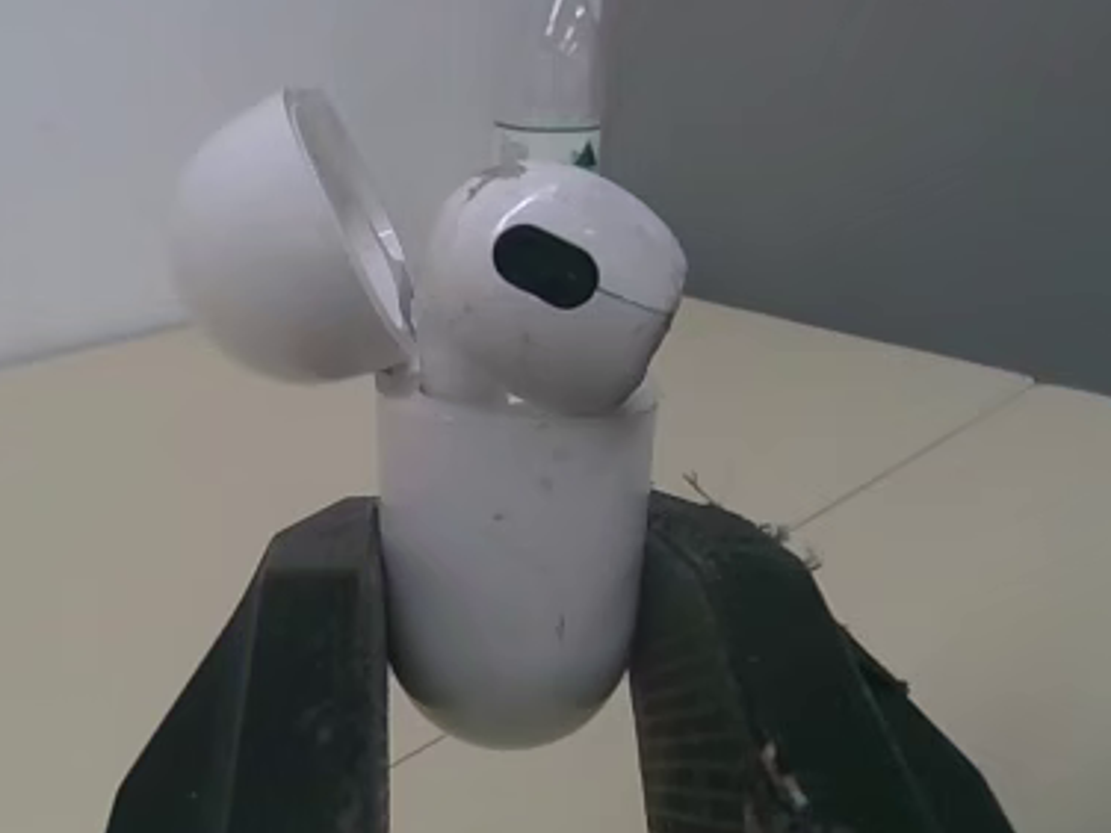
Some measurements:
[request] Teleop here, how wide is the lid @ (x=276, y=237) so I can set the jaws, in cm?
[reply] About 1.5 cm across.
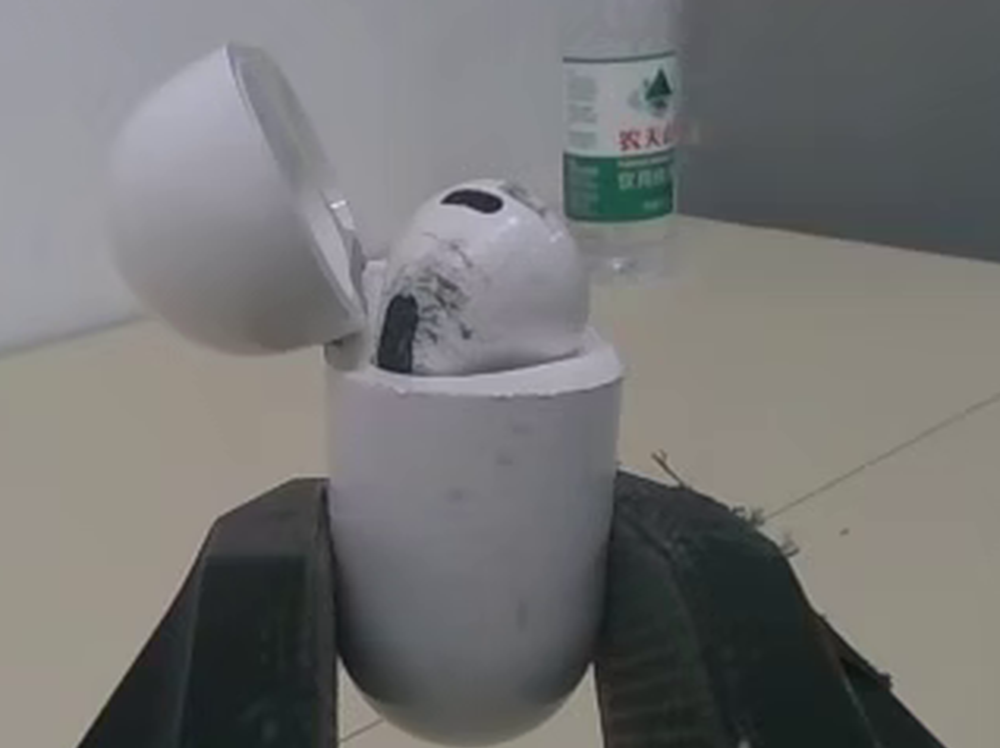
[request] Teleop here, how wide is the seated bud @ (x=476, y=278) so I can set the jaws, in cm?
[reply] About 1.4 cm across.
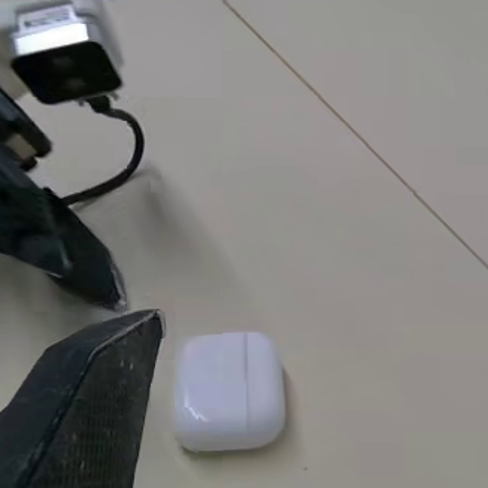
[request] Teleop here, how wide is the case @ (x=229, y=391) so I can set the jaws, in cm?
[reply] About 4.1 cm across.
